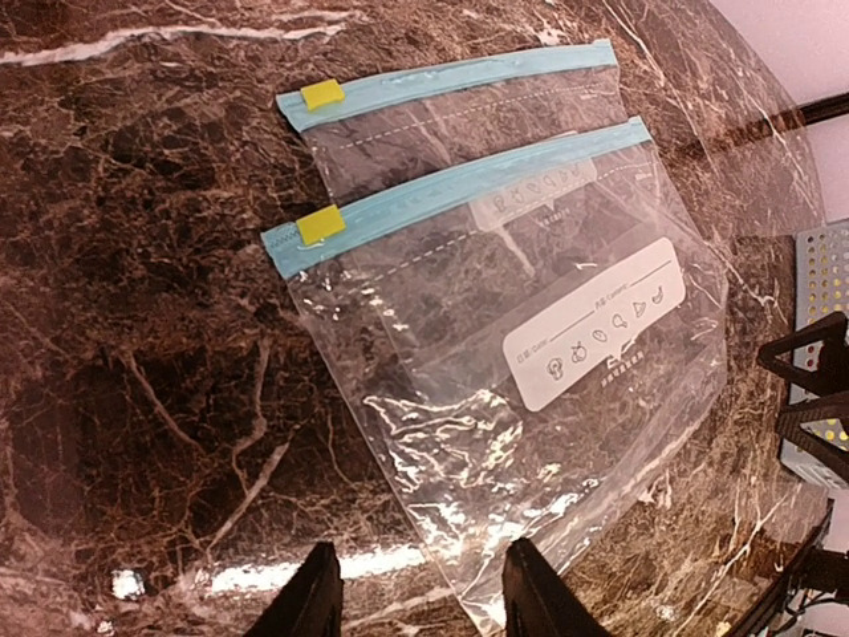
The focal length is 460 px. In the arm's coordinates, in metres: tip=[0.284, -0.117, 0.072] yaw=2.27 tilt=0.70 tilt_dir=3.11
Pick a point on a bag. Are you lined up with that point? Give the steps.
Bag: at (511, 311)
Going straight down, the gripper lands at: (335, 494)
Gap right in the image: about 0.075 m
Gap up in the image: about 0.064 m
Image right, in the arm's axes = (cos(yaw), sin(yaw)) = (cos(2.27), sin(2.27)) = (-0.644, 0.765)
Image up, in the arm's axes = (-sin(yaw), cos(yaw)) = (-0.765, -0.644)
Move = gap right * image right + gap up * image up = 0.075 * (-0.644, 0.765) + 0.064 * (-0.765, -0.644) = (-0.097, 0.016) m
New position = tip + move = (0.284, -0.117) + (-0.097, 0.016) = (0.187, -0.101) m
Distance to move = sqrt((-0.097)^2 + 0.016^2) = 0.098 m
Lined up (within 0.02 m)? 0.098 >= 0.02, so no
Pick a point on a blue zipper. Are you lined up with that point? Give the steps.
Blue zipper: at (388, 89)
Going straight down, the gripper lands at: (335, 494)
Gap right in the image: about 0.018 m
Gap up in the image: about 0.148 m
Image right, in the arm's axes = (cos(yaw), sin(yaw)) = (cos(2.27), sin(2.27)) = (-0.644, 0.765)
Image up, in the arm's axes = (-sin(yaw), cos(yaw)) = (-0.765, -0.644)
Move = gap right * image right + gap up * image up = 0.018 * (-0.644, 0.765) + 0.148 * (-0.765, -0.644) = (-0.125, -0.082) m
New position = tip + move = (0.284, -0.117) + (-0.125, -0.082) = (0.159, -0.199) m
Distance to move = sqrt((-0.125)^2 + (-0.082)^2) = 0.149 m
Lined up (within 0.02 m)? 0.149 >= 0.02, so no
